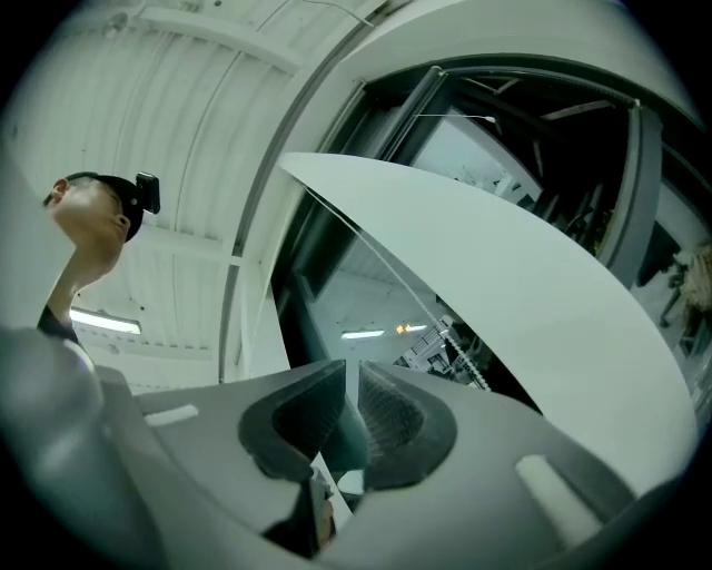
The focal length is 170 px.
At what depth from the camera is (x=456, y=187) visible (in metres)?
0.112

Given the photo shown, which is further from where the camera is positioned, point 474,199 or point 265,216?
point 265,216

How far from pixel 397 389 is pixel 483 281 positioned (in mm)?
85

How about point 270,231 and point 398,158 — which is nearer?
point 398,158

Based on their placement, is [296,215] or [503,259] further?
[296,215]

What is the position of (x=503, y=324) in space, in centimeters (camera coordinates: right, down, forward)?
(9.1, 2.7, 8.0)

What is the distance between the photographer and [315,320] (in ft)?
3.711

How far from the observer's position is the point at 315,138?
0.918 meters

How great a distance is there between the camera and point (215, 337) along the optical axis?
1666 millimetres

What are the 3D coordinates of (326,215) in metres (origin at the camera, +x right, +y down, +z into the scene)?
(-0.214, -0.505, 1.256)

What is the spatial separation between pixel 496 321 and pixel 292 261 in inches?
58.88

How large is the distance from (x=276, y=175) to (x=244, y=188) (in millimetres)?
267

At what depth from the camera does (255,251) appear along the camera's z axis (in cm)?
123.8

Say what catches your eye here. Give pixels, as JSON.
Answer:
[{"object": "chain", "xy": [463, 354]}]

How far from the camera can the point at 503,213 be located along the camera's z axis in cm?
8.5

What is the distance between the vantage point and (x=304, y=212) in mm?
1220

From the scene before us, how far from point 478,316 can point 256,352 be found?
2.967 ft

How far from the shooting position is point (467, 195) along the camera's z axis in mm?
105
